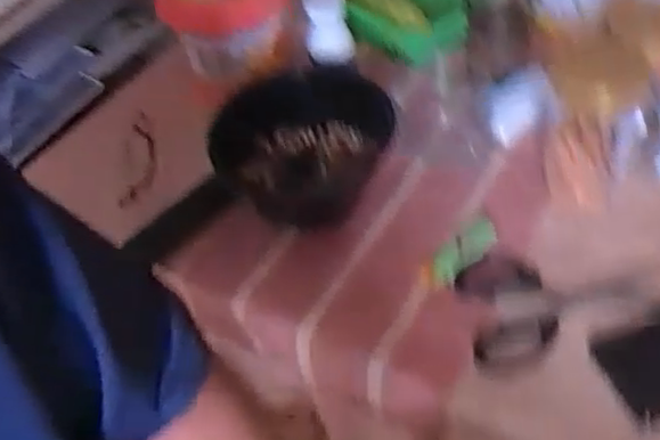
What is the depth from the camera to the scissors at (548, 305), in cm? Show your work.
Edges: (487, 371), (636, 275)
Real span parallel to the image plane: about 14.6 cm
Span in pixels = sqrt((636 - 487)^2 + (371 - 275)^2) = 177 px
Focal length: about 750 px
Depth = focal length * real span / span in pixels = 750 * 14.6 / 177 = 61.9 cm
